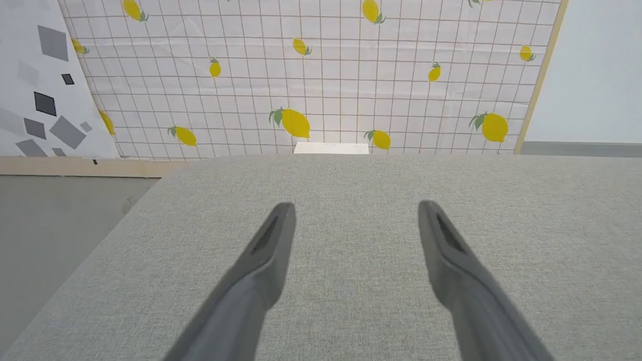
Pixel (x=287, y=141) is how far from the camera (cm)? Number only.

92.4

Compared with pixel (x=340, y=278), is pixel (x=47, y=168) farther from the camera?

yes

Estimate depth: pixel (x=36, y=131). I need it in cm. Number only.

96.2

By what amount is pixel (x=543, y=96) deeper than pixel (x=517, y=247) (cm)? Number only.

69.6

Using depth, how far is pixel (x=287, y=141) from pixel (x=517, y=247) (cm)? Number only.

74.0

